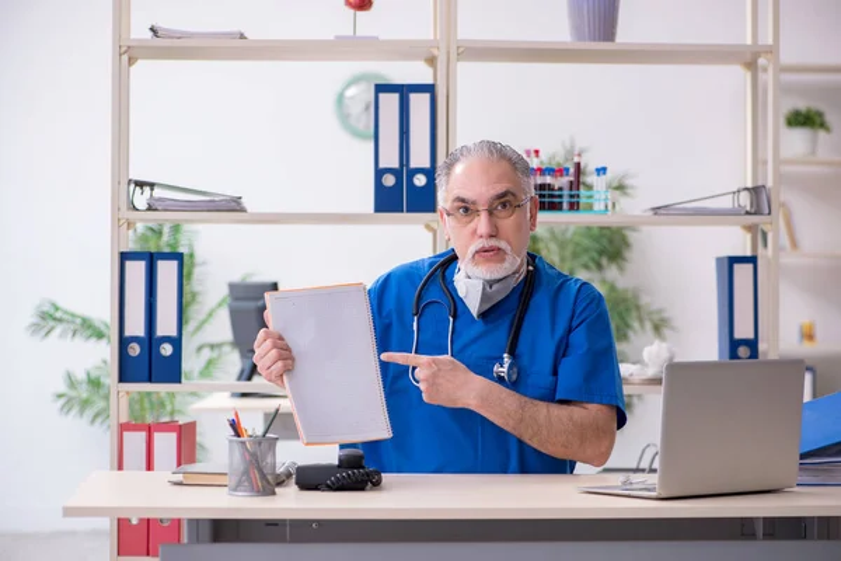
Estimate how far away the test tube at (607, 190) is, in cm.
321.1
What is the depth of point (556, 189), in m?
3.193
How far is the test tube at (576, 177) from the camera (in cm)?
320.7
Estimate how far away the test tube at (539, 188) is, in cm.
320.5
